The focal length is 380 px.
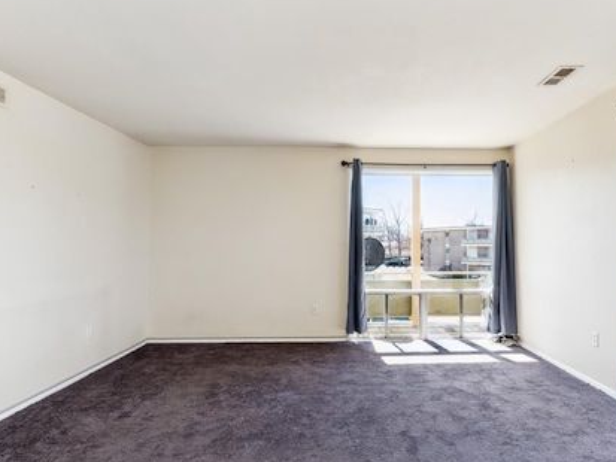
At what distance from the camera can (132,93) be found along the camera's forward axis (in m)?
3.40

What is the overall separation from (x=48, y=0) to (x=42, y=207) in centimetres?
183

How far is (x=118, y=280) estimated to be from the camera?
4.45 meters

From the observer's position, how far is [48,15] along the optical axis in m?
2.32

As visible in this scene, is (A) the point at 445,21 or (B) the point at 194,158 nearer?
(A) the point at 445,21

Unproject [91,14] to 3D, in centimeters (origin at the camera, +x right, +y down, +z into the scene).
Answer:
(-116, -118, 227)

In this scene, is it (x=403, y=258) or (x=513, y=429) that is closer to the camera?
(x=513, y=429)

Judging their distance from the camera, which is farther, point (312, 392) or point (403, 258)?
point (403, 258)

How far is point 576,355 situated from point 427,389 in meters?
1.53

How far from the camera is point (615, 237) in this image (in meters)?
2.80

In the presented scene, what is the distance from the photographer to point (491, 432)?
2348mm

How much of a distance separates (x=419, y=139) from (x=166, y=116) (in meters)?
2.80

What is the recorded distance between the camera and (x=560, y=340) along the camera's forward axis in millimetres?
3565

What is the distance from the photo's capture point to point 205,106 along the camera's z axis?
143 inches

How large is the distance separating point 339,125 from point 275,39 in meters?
1.75

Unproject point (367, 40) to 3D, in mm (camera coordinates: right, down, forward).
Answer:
(387, -1174, 2368)

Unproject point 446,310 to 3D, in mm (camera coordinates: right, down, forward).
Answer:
(1918, 1098, 4926)

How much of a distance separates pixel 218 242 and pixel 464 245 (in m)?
3.28

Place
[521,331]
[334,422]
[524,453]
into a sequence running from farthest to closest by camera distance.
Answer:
[521,331] > [334,422] > [524,453]

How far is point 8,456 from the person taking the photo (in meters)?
2.40

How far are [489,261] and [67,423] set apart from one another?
15.4ft

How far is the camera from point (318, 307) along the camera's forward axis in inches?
192

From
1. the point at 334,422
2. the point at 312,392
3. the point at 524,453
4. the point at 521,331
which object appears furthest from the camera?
the point at 521,331
